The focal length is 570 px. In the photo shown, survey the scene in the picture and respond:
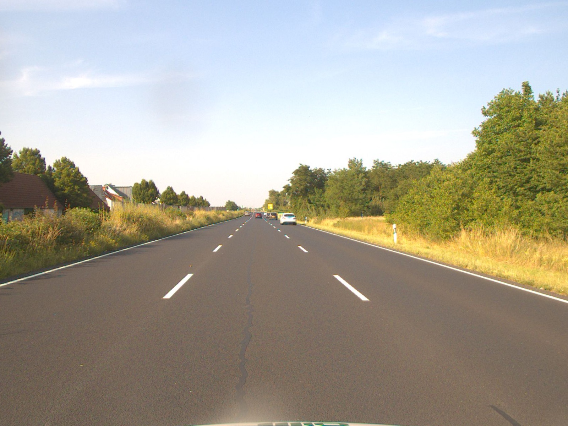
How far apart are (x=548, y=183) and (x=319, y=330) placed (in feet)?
109

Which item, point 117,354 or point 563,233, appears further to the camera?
point 563,233

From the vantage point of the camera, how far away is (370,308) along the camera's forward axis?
9320mm

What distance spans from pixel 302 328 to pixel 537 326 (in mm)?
3274

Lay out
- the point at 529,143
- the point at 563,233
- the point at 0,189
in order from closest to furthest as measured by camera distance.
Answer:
the point at 563,233 → the point at 529,143 → the point at 0,189

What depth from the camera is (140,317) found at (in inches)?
327

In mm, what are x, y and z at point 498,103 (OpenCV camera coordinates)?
(15993, -7832, 43117)

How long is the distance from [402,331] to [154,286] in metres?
6.09

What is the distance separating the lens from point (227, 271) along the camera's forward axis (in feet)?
48.4

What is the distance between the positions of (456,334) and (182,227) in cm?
3792

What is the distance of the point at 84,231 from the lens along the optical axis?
20601mm

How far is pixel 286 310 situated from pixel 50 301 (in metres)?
4.07

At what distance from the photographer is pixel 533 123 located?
3859cm

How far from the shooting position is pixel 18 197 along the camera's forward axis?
201 feet

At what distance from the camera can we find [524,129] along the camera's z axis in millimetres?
38906

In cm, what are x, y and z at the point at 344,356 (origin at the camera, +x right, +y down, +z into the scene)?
(65, 147, 621)

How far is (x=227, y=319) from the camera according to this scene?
27.0 feet

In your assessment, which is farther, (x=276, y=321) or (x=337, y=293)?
(x=337, y=293)

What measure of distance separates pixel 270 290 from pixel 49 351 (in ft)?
17.5

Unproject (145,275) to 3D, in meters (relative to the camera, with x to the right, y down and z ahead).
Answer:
(-3.29, 1.41, 13.50)

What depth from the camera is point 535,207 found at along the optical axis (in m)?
30.1

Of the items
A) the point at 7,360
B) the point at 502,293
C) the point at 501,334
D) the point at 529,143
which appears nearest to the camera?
the point at 7,360

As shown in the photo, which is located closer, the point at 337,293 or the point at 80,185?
the point at 337,293
